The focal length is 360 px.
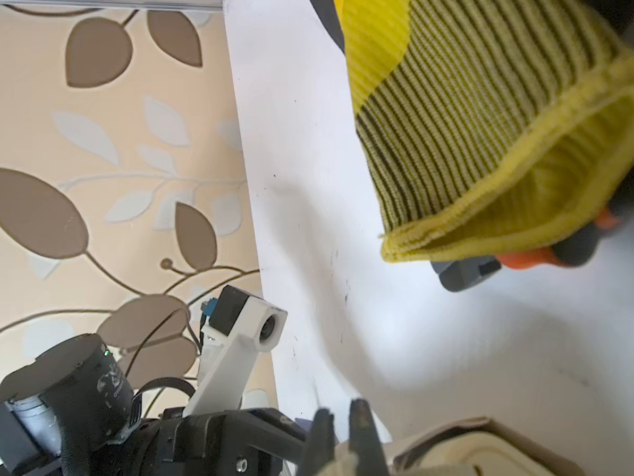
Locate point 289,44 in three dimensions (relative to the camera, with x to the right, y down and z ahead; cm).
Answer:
(-2.0, -13.5, 26.2)

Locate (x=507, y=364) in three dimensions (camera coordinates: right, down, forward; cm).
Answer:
(6.7, 4.1, 12.5)

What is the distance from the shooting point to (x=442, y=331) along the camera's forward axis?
0.504 ft

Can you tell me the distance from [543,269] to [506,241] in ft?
0.10

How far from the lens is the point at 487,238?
8.6 cm

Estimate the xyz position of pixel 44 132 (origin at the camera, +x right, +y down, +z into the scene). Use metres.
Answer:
(-0.353, -0.129, 0.473)

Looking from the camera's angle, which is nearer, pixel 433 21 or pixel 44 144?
pixel 433 21

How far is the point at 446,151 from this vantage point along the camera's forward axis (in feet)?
0.29

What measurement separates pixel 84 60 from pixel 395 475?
0.57m

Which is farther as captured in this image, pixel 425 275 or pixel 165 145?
pixel 165 145

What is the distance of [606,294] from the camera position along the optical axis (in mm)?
90

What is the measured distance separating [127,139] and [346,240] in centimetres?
41.9

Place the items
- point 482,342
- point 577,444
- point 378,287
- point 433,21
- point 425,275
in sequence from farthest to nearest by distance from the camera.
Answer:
point 378,287 > point 425,275 > point 482,342 > point 577,444 > point 433,21

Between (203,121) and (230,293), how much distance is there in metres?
0.35

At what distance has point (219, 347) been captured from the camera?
26.0 cm

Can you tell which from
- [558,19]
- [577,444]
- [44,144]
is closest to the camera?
[558,19]

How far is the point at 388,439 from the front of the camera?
0.22 metres

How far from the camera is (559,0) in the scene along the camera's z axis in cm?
6.1

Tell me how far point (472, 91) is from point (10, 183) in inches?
22.97

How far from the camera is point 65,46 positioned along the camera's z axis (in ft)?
1.51

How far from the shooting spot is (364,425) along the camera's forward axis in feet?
0.28

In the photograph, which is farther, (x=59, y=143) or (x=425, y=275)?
(x=59, y=143)

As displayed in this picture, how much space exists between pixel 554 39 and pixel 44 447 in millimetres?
338
